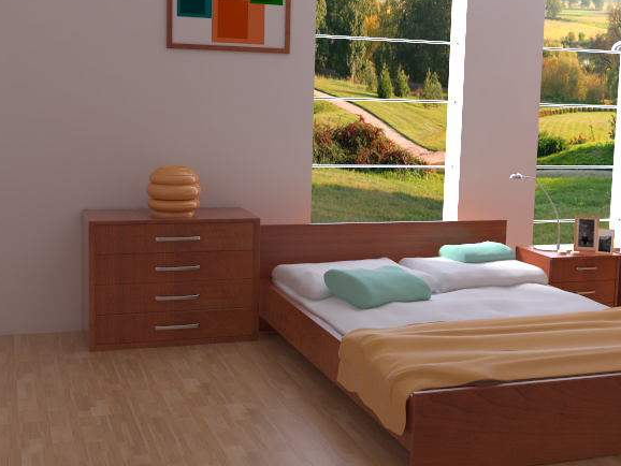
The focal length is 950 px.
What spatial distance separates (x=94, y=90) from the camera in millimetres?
4780

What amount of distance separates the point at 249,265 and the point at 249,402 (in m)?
1.00

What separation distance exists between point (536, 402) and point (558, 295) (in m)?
1.39

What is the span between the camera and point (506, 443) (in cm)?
320

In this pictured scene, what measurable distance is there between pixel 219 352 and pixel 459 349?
146 cm

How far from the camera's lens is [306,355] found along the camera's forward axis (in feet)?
13.7

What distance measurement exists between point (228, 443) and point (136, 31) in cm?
230

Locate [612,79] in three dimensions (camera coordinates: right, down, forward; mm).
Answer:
(2445, -1238, 7541)

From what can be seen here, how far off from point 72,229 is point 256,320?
103 centimetres

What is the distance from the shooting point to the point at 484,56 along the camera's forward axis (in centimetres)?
539

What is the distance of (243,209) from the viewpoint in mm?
5002

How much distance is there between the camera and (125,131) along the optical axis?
15.9 feet

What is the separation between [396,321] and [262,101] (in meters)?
1.64

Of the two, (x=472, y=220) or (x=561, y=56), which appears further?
(x=561, y=56)

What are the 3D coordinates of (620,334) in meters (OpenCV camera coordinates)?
(1.22, 0.40, 3.71)

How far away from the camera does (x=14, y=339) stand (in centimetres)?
475

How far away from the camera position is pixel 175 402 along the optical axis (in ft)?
12.7

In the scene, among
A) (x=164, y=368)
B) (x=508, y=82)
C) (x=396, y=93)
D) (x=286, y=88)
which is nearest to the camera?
(x=164, y=368)

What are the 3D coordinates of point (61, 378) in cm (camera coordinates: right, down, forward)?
(-106, 62, 415)

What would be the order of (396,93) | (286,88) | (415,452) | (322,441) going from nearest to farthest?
(415,452), (322,441), (286,88), (396,93)

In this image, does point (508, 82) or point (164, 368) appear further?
point (508, 82)

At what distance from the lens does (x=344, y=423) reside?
3.64m

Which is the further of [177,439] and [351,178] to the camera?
[351,178]
